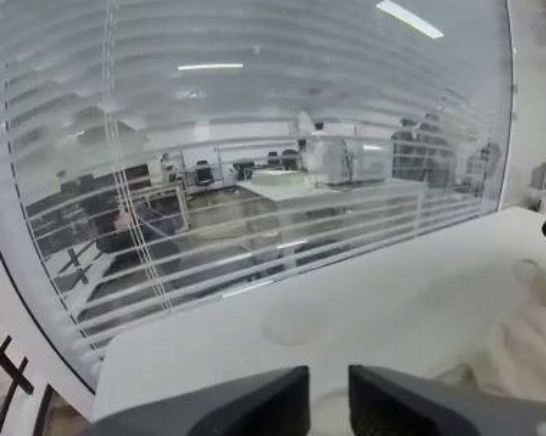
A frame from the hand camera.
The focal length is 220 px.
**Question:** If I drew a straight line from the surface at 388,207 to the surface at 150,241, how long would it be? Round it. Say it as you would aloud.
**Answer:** Thirty-four centimetres.

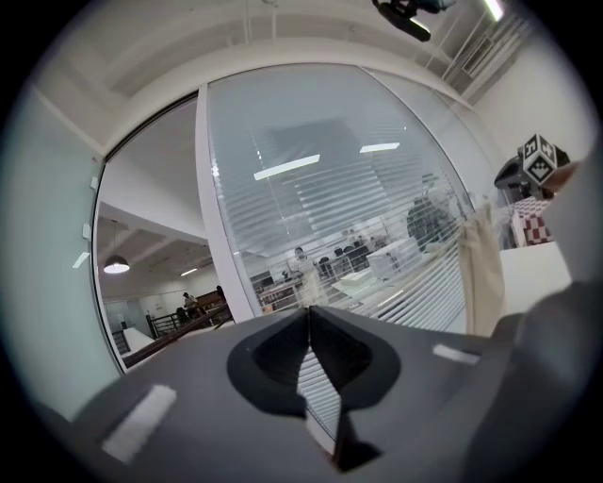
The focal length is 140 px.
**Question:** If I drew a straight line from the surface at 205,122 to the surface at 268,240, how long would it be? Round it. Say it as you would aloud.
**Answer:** Fifty-seven centimetres.

